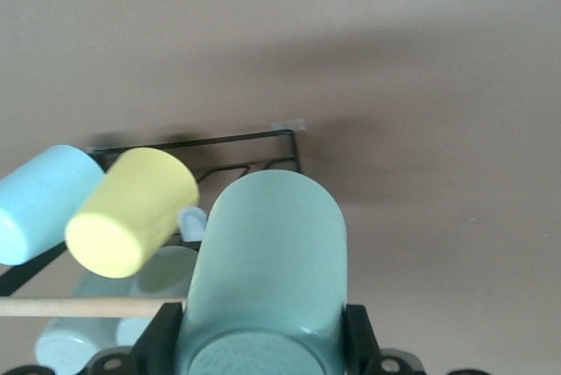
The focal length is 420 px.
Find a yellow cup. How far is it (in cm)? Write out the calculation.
Location: (126, 219)
Edges: (87, 268), (175, 158)
Span in the image = √((175 - 87)² + (268 - 158)²) = 141 px
True span ≈ 10.1 cm
Depth = focal length × true span / span in the image = 420 × 10.1 / 141 = 30.1 cm
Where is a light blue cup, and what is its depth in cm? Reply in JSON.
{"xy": [261, 359], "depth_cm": 12.7}
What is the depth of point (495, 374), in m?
0.47
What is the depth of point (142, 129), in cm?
42.3
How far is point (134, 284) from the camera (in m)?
0.33
